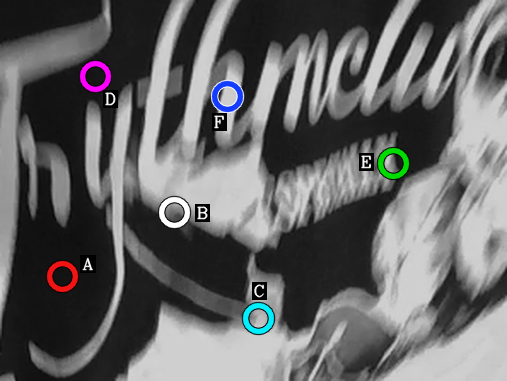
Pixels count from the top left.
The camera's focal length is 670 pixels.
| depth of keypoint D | 14.6 centimetres |
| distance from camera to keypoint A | 14.4 centimetres |
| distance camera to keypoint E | 20.2 centimetres |
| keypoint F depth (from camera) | 16.3 centimetres |
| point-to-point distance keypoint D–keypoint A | 4.5 centimetres |
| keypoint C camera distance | 18.0 centimetres |
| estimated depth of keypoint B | 16.2 centimetres |
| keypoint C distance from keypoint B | 4.0 centimetres |
